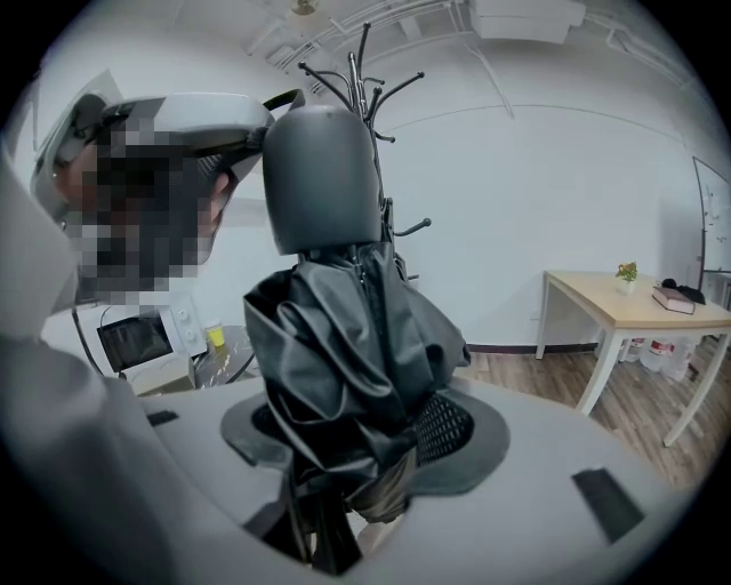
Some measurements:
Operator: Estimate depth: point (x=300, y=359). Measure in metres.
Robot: The depth of point (x=300, y=359) is 0.063 m.
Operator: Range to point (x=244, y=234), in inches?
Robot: From where the picture was taken, point (x=244, y=234) is about 41.6 in away.
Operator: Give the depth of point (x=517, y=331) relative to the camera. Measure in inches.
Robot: Along the camera's viewing axis, point (x=517, y=331) is 46.2 in out.
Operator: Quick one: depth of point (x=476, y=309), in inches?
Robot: Relative to the camera, point (x=476, y=309) sits at a depth of 51.5 in.
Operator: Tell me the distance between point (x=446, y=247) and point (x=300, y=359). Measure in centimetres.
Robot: Going straight from point (x=446, y=247) to point (x=300, y=359) covers 146.3 cm.
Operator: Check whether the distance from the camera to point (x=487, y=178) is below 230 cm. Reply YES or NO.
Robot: YES
